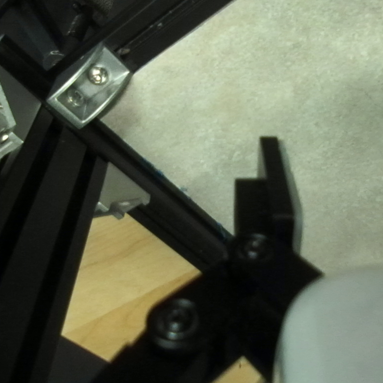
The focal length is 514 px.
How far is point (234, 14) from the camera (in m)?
0.215
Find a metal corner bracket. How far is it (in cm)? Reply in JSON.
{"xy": [88, 85], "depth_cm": 22.6}
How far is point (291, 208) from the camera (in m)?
0.113
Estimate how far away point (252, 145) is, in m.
0.258
